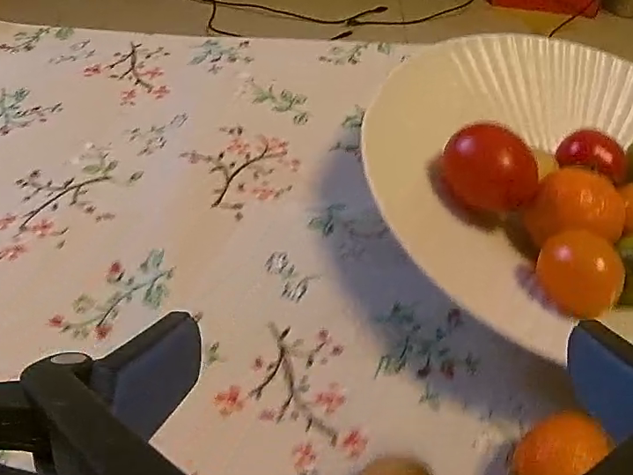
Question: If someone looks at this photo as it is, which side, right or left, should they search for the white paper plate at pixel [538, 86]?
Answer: right

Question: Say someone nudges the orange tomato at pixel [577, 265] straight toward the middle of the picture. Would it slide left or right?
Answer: left

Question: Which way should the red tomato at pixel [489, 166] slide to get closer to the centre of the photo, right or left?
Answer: left

